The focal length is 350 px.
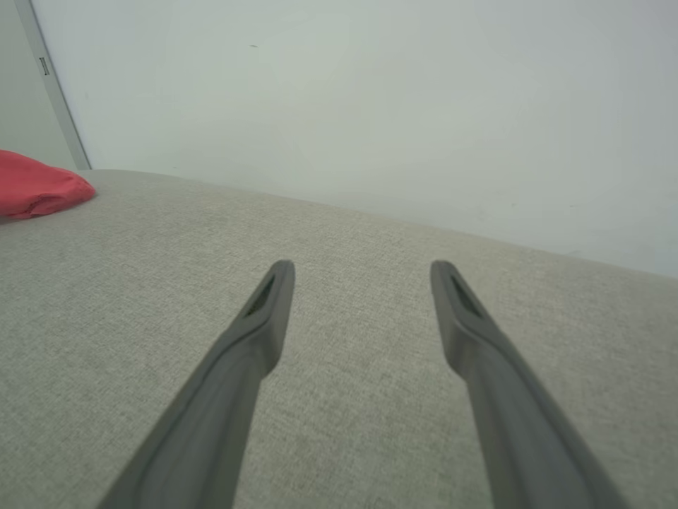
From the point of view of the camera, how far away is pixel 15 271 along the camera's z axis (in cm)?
26.3

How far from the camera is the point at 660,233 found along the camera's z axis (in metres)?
0.39

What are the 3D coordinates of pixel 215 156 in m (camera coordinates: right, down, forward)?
(-0.244, -0.193, 0.687)

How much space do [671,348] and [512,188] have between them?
31.1cm

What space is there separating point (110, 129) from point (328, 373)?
0.90 m

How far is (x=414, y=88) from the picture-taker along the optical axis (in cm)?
44.9

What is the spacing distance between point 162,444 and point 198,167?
745 mm

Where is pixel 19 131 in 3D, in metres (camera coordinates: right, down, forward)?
(-0.720, -0.278, 0.777)

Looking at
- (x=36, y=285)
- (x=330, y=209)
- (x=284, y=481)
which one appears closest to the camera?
(x=284, y=481)

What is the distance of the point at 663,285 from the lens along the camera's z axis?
23.5 cm

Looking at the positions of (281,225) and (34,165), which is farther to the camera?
(34,165)

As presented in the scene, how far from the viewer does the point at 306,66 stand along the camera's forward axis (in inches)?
19.99

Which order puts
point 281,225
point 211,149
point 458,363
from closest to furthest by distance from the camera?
point 458,363, point 281,225, point 211,149

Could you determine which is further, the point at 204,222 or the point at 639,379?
the point at 204,222

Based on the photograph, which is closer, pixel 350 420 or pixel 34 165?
pixel 350 420

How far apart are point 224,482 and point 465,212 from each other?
487 millimetres

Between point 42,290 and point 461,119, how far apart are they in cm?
46.2

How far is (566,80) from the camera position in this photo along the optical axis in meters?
0.37

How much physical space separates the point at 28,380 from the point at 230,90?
544mm

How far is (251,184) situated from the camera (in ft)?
2.19

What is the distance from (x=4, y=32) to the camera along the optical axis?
70.3 cm

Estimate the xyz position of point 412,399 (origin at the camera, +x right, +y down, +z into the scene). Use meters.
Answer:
(0.034, 0.066, 0.155)

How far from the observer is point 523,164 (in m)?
0.43
